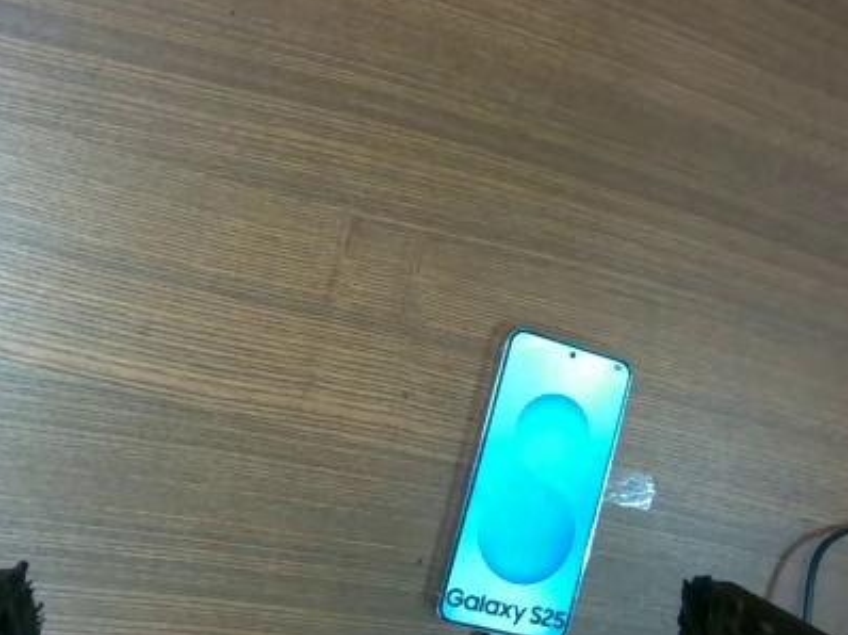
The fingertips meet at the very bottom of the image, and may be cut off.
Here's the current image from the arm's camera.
Horizontally speaking, is the phone at column 535, row 489 right of the tool tip? Reply YES or NO.
Answer: YES.
Would the phone at column 535, row 489 remain out ahead of the end effector after it moves 40 centimeters forward? Reply YES or NO.
Answer: NO.
